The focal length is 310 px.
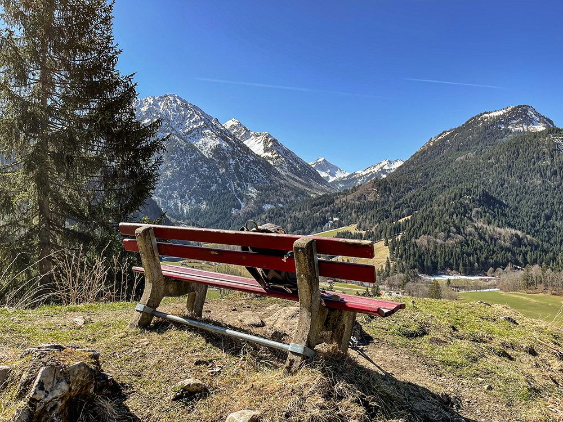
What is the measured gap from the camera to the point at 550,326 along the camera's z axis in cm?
637

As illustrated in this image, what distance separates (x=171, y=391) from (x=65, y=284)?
6489 mm

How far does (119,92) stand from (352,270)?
11430 mm

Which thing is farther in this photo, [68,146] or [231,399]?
[68,146]

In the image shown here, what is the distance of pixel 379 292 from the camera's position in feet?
41.8

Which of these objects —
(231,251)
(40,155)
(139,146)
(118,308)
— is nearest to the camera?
(231,251)

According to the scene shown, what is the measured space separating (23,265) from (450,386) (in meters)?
11.3

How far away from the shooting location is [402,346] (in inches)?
201

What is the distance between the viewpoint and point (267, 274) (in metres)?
3.92

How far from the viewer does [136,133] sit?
10.9 meters

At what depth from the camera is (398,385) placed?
11.0ft

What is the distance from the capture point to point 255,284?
411 centimetres

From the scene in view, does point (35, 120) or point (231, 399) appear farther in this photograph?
point (35, 120)

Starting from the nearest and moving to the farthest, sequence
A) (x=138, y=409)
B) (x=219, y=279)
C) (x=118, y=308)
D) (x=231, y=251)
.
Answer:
1. (x=138, y=409)
2. (x=231, y=251)
3. (x=219, y=279)
4. (x=118, y=308)

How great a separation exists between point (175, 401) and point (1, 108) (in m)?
11.1

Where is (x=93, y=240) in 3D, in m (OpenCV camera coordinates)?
(-6.44, 1.01, 10.49)

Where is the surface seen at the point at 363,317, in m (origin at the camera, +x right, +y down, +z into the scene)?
(1.62, 2.11, 6.07)

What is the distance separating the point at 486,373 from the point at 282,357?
3.03 metres

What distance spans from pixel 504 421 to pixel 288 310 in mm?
3273

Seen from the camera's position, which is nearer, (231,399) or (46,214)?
(231,399)

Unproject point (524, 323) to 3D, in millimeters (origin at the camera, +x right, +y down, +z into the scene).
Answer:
(5128, 2371, 6480)

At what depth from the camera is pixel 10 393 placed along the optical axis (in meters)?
2.18

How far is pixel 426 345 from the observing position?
5164mm
